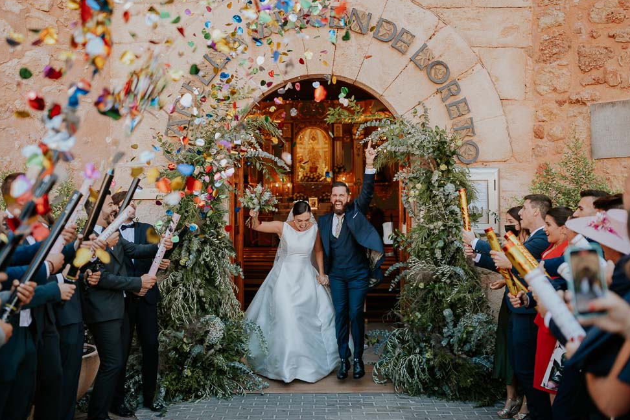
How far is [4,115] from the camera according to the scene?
21.5ft

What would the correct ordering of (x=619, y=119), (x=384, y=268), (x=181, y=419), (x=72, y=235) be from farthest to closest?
(x=384, y=268)
(x=619, y=119)
(x=181, y=419)
(x=72, y=235)

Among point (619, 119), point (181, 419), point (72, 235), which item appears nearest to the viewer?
point (72, 235)

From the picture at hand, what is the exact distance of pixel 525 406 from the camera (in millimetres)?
5252

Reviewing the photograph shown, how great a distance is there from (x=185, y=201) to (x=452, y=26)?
3.78 m

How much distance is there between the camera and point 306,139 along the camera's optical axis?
1700 cm

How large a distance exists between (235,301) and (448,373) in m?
2.32

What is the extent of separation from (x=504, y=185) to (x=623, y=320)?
548 centimetres

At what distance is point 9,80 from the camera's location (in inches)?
259

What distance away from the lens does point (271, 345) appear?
21.3 feet

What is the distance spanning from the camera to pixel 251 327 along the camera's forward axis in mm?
6223

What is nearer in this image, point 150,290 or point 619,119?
point 150,290

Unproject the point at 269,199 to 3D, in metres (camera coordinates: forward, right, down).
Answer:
(6.35, -0.49, -0.11)

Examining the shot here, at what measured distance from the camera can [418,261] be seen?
6.08m

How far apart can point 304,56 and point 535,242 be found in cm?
356

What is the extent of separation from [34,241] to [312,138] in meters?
13.2

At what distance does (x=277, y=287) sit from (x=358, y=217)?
1234 mm

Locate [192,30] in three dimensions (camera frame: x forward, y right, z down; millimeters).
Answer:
(6976, -1469, -2150)

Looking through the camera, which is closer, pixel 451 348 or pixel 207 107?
pixel 451 348

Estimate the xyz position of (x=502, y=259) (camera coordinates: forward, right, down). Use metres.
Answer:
(4.00, 1.29, 0.34)

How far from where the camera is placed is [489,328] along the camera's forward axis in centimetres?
575

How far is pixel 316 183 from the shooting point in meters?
16.6

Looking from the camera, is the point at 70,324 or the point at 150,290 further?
the point at 150,290
